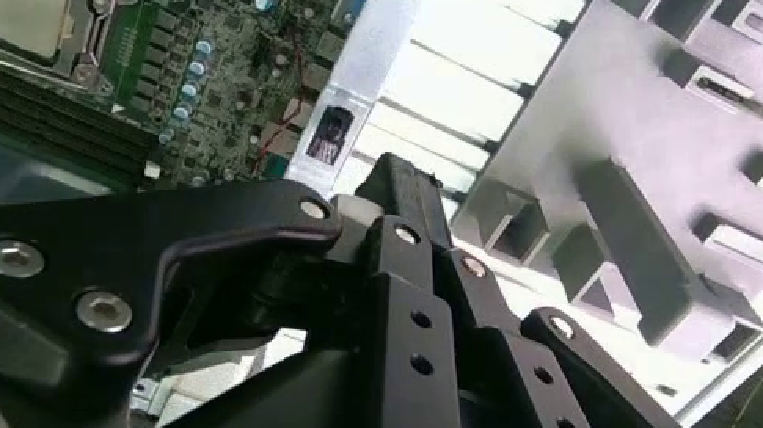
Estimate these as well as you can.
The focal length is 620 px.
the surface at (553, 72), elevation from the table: 0 millimeters.
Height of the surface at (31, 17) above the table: 32 millimeters.
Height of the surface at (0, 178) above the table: 50 millimeters.
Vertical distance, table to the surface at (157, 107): 23 millimeters.
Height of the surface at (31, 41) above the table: 32 millimeters.
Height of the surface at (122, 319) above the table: 299 millimeters.
